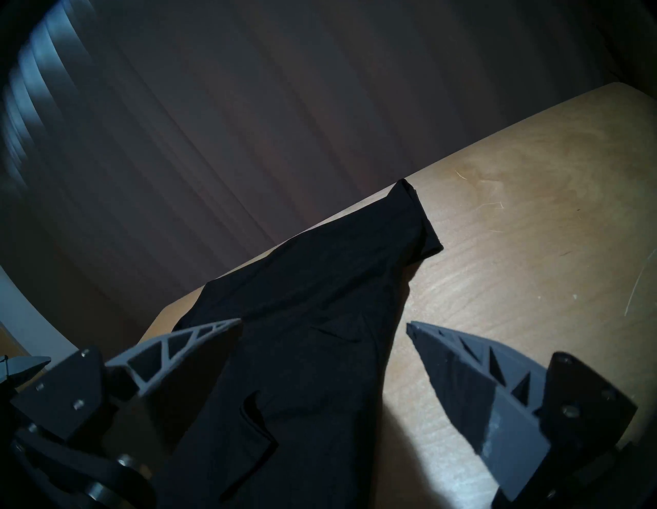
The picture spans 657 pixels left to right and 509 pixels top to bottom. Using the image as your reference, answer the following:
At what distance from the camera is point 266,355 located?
25.6 cm

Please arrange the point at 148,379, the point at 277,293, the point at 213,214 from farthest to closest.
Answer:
the point at 213,214 > the point at 277,293 > the point at 148,379

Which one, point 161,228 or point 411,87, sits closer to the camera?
point 411,87

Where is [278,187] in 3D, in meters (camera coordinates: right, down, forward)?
(-0.198, -0.275, 1.045)

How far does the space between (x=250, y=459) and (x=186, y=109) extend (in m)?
1.139

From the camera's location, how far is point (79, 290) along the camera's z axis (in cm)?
169.8

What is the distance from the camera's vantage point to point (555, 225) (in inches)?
6.79

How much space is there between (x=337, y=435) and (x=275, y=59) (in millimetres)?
1005

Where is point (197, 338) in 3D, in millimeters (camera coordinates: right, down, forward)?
(-44, 30, 82)

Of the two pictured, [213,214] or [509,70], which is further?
[213,214]

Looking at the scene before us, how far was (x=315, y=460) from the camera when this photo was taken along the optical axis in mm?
145

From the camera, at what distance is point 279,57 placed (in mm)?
765

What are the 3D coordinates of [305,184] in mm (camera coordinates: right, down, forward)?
(-82, -281, 1021)

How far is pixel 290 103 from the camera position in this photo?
2.793ft

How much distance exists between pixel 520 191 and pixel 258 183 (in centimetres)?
97.5

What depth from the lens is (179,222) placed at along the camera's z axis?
3.999 feet

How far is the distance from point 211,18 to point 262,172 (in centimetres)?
58.9

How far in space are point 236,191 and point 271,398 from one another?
101.3 centimetres

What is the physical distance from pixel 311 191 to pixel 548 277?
37.31 inches

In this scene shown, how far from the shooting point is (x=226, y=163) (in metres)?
1.007

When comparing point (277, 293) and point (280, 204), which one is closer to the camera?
point (277, 293)

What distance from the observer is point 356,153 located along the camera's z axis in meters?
0.914

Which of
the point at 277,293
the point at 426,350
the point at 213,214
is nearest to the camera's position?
the point at 426,350
